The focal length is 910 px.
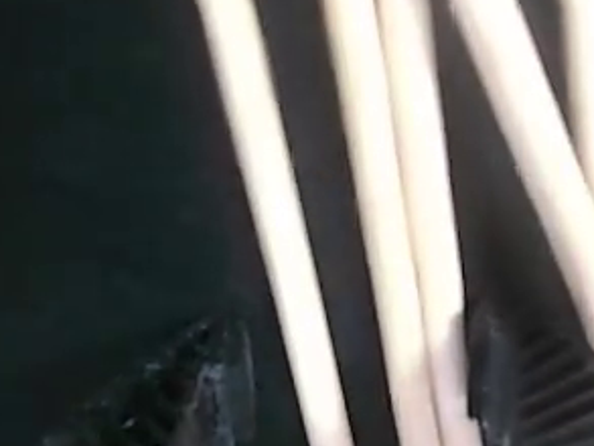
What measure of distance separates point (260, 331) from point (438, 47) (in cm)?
4.9

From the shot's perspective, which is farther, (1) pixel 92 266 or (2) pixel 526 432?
(1) pixel 92 266

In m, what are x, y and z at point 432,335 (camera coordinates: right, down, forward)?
(0.020, 0.016, 0.132)

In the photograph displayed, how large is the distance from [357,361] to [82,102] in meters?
0.055

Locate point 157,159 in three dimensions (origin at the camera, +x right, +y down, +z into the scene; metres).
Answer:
(-0.018, -0.008, 0.121)

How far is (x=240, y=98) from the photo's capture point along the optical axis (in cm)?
11.8

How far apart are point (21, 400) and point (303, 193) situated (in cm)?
5.5

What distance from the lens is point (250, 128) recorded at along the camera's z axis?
119mm

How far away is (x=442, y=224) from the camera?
12.4 cm

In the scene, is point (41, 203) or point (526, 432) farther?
point (41, 203)

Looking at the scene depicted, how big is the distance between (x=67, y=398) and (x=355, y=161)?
5.8 centimetres

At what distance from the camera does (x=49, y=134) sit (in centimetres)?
12.1

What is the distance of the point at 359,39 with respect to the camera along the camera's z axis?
0.369 ft

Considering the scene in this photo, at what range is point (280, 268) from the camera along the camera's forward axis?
127 millimetres

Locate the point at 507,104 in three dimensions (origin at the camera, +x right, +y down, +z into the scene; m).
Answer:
(0.026, -0.015, 0.112)

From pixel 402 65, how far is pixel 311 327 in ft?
0.132

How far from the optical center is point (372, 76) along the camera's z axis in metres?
0.114

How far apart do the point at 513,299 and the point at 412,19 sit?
1.72 inches

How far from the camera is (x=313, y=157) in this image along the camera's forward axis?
0.401 ft

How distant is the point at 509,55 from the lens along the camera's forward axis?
4.29 inches

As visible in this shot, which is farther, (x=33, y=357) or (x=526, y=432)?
(x=33, y=357)
